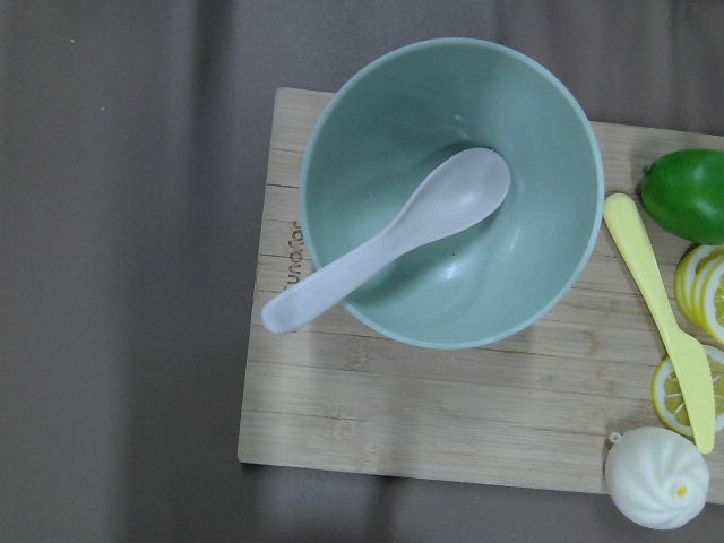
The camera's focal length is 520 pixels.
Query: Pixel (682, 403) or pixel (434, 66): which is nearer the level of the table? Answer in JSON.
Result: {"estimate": "pixel (682, 403)"}
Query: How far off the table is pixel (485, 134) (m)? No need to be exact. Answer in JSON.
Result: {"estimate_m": 0.08}
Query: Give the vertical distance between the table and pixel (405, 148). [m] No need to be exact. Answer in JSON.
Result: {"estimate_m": 0.07}
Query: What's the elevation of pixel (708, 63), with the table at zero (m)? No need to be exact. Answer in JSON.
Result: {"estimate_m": 0.00}
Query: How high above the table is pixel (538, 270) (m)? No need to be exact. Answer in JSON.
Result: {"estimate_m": 0.09}
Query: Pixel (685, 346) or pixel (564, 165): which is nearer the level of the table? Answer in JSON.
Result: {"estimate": "pixel (685, 346)"}
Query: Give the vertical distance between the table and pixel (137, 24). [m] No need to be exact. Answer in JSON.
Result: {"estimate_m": 0.00}
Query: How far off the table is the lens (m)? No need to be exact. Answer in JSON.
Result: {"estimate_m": 0.34}
